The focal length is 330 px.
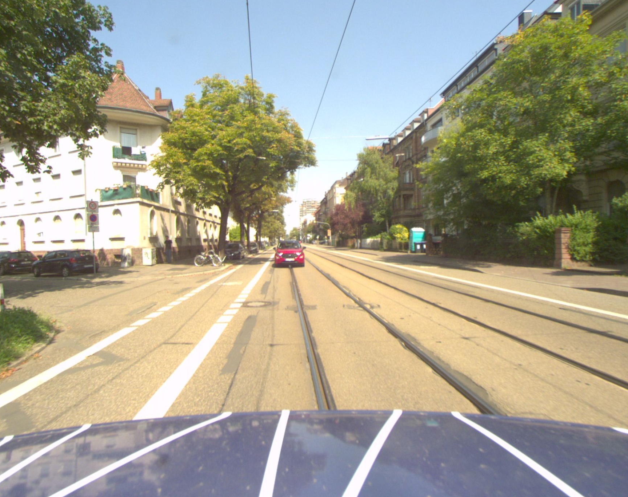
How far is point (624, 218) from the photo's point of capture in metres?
11.5

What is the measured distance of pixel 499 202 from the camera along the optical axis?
64.4ft

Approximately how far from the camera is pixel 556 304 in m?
9.14

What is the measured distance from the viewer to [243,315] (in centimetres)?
752

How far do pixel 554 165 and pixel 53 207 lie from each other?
29455mm

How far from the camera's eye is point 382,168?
144 ft

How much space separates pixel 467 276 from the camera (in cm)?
1583

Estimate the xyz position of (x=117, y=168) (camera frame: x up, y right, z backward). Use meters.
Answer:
(5.47, -13.52, -21.40)

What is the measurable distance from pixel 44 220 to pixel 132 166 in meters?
8.17

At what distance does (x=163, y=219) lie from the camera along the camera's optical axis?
22864mm

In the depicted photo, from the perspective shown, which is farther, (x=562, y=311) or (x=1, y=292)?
(x=1, y=292)

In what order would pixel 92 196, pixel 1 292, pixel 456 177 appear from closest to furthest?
pixel 1 292, pixel 456 177, pixel 92 196

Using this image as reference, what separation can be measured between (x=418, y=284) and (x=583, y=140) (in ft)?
34.2

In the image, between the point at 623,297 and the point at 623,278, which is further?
the point at 623,278

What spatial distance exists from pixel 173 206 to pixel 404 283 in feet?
63.1

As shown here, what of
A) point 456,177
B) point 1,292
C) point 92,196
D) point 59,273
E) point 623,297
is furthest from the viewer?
point 92,196

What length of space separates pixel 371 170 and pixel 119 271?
33.6 meters

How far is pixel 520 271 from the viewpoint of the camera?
52.2 feet

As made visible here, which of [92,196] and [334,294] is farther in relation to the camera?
[92,196]

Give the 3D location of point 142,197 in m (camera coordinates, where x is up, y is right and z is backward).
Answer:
(3.15, -10.74, -19.56)

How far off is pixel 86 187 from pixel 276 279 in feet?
52.2

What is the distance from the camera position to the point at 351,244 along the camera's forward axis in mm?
58151

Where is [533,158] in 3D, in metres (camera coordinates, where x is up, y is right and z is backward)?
(4.04, 9.73, -15.79)
